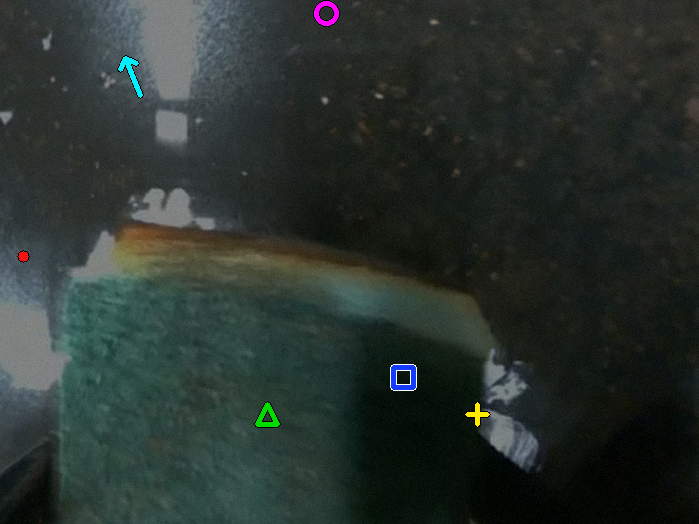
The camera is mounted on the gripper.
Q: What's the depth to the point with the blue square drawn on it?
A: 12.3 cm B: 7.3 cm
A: B
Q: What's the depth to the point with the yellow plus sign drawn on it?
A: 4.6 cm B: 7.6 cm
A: B
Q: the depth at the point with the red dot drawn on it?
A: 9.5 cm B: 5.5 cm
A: A
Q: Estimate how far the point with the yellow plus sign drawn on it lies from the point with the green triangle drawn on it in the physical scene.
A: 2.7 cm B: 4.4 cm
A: A
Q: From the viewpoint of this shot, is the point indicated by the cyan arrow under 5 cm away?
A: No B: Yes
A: A
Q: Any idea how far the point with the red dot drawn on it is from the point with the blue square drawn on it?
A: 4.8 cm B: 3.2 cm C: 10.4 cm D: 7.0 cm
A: D
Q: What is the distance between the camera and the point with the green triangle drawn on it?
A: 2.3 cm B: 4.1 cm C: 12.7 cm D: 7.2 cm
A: D
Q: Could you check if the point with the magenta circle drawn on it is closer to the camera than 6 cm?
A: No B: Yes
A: A
